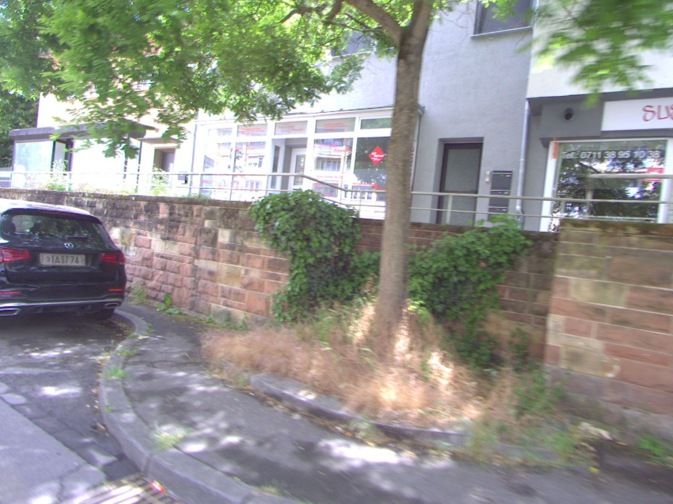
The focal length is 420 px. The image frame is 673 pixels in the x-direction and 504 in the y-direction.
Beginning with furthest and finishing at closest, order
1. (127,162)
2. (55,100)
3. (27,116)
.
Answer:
(27,116) → (55,100) → (127,162)

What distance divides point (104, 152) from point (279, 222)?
7.45 feet

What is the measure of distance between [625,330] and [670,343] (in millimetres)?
335

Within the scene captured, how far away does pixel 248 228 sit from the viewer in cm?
627

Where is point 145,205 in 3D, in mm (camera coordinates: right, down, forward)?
(-3426, -797, 7776)

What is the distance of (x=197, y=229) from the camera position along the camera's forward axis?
6931 mm

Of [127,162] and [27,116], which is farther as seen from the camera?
[27,116]

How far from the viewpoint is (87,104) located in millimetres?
3487

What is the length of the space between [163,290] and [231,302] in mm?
1685

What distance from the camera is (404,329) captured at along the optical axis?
14.8 feet

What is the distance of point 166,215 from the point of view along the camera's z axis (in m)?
7.47

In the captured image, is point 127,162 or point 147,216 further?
point 147,216

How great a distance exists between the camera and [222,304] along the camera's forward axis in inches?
254

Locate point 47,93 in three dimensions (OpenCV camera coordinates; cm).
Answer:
(-364, -193, 558)

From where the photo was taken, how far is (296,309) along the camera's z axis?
572 cm

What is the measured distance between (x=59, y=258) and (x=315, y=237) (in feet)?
10.6

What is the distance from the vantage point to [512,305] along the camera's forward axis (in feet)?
17.4

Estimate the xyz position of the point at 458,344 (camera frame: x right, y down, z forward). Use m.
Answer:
(1.49, 1.08, 4.95)

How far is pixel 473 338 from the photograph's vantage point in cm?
538

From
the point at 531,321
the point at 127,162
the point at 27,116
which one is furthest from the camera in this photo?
the point at 27,116

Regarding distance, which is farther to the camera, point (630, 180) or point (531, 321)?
point (531, 321)

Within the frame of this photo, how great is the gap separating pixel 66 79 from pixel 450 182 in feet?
26.8

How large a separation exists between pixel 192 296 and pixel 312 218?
2.56 m
